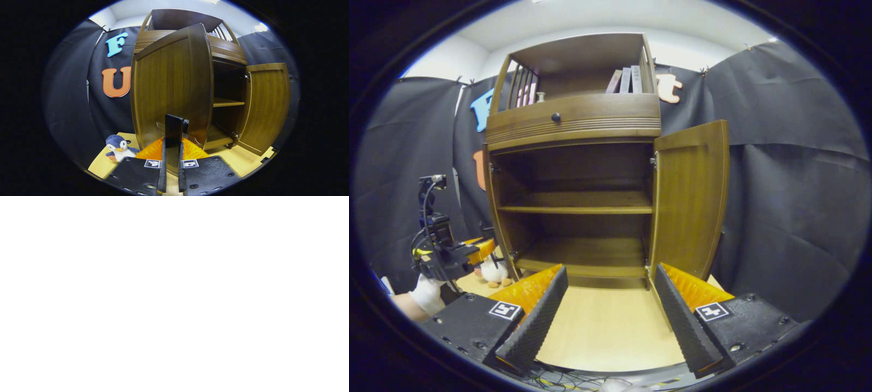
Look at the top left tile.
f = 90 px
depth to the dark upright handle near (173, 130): 12.0 centimetres.
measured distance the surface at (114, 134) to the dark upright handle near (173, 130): 91.8 centimetres.
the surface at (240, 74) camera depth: 36.1 centimetres.
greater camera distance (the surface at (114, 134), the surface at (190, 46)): The surface at (114, 134).
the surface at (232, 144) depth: 39.6 centimetres.
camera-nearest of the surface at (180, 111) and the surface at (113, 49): The surface at (180, 111).
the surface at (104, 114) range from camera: 64.2 centimetres.
